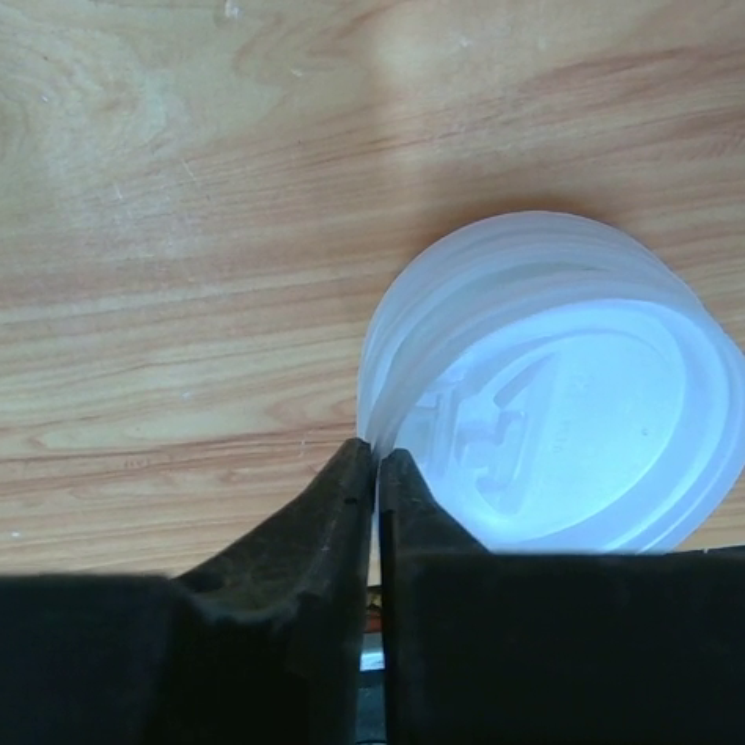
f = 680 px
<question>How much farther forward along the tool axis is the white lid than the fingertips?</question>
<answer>12 millimetres</answer>
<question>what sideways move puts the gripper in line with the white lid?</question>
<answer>Right by 40 millimetres</answer>
